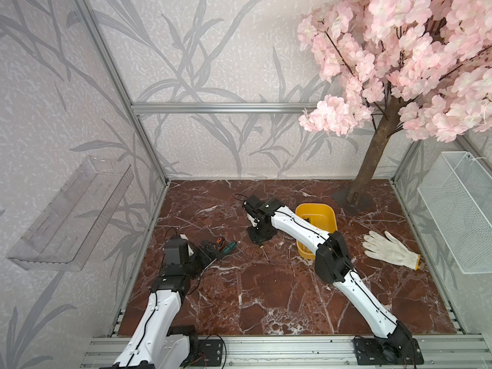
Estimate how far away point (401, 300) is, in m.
0.858
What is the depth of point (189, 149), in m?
1.134
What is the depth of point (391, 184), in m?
1.227
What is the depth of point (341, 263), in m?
0.671
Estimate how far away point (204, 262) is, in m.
0.762
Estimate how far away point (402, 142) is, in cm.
111.8
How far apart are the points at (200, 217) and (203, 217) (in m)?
0.010
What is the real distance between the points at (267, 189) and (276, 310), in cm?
56.0
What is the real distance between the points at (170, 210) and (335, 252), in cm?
77.1
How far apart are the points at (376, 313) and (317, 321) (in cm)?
22.3
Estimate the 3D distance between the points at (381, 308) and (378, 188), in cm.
67.4
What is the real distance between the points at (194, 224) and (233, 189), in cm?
25.6
